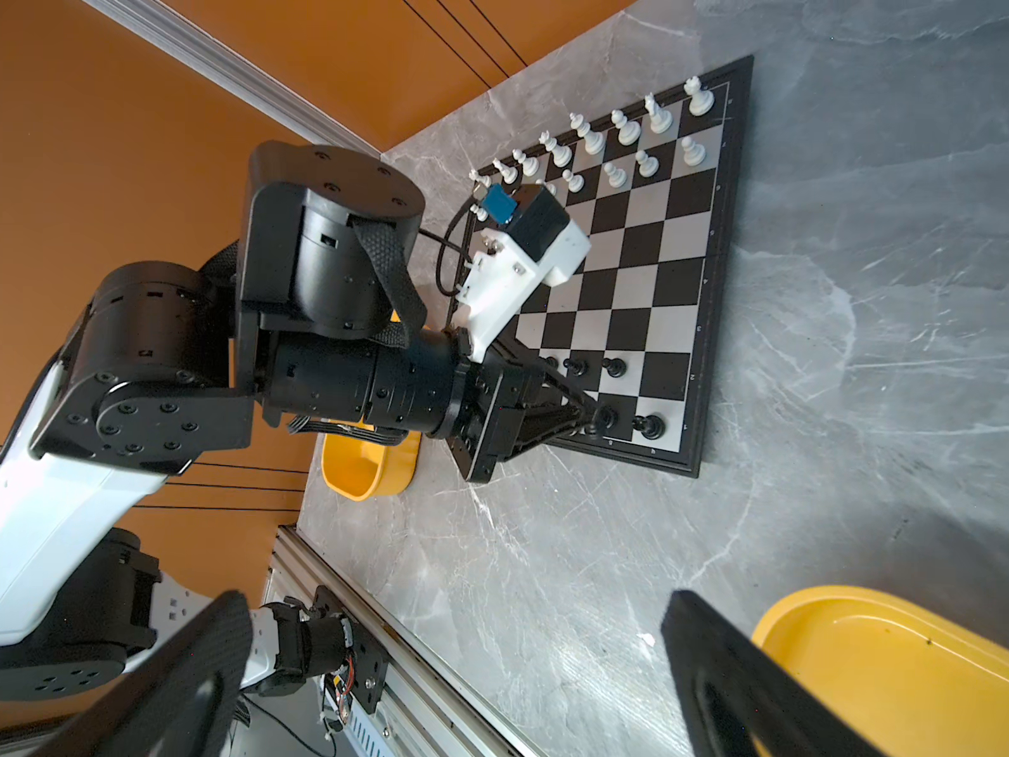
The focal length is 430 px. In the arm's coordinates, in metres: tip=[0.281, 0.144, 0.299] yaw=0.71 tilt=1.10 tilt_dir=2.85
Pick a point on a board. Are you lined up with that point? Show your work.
Board: at (636, 307)
Spot straight below the gripper: (770, 566)
Gap right in the picture ~ -0.048 m
Gap up in the picture ~ 0.191 m
Picture right, in the arm's axes = (cos(yaw), sin(yaw)) = (cos(0.71), sin(0.71)) = (0.758, 0.652)
Picture up, in the arm's axes = (-sin(yaw), cos(yaw)) = (-0.652, 0.758)
Move = gap right * picture right + gap up * picture up = -0.048 * (0.758, 0.652) + 0.191 * (-0.652, 0.758) = (-0.161, 0.113) m
Target = tip + move = (0.281, 0.144) + (-0.161, 0.113) = (0.120, 0.257) m
Length of the move = sqrt((-0.161)**2 + 0.113**2) = 0.197 m
Lined up (within 0.02 m)? 0.197 >= 0.02, so no
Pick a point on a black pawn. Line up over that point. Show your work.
Black pawn: at (648, 423)
Spot straight below the gripper: (770, 566)
Gap right in the picture ~ -0.047 m
Gap up in the picture ~ 0.092 m
Picture right, in the arm's axes = (cos(yaw), sin(yaw)) = (cos(0.71), sin(0.71)) = (0.758, 0.652)
Picture up, in the arm's axes = (-sin(yaw), cos(yaw)) = (-0.652, 0.758)
Move = gap right * picture right + gap up * picture up = -0.047 * (0.758, 0.652) + 0.092 * (-0.652, 0.758) = (-0.096, 0.039) m
Target = tip + move = (0.281, 0.144) + (-0.096, 0.039) = (0.185, 0.183) m
Length of the move = sqrt((-0.096)**2 + 0.039**2) = 0.104 m
Already lined up (within 0.02 m)? 0.104 >= 0.02, so no
